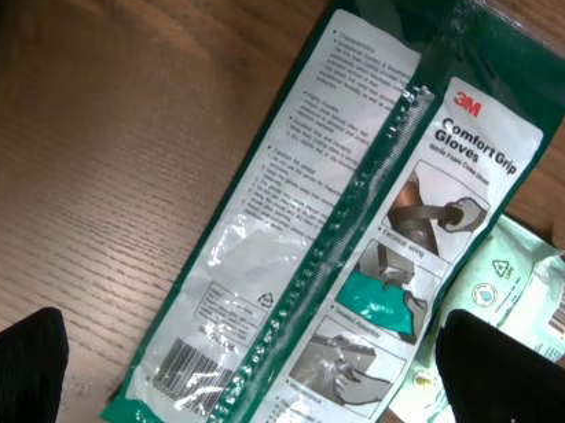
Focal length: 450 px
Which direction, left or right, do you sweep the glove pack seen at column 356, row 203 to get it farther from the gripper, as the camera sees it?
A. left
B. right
B
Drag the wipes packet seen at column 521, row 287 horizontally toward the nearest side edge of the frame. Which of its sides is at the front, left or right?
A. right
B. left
A
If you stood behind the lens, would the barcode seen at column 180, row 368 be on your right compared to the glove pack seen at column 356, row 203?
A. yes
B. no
B
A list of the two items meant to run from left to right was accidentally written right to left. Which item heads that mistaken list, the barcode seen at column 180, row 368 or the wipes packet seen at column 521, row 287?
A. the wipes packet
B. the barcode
A
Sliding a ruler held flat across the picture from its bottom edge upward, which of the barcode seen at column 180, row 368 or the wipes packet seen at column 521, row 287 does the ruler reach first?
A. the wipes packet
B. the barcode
B
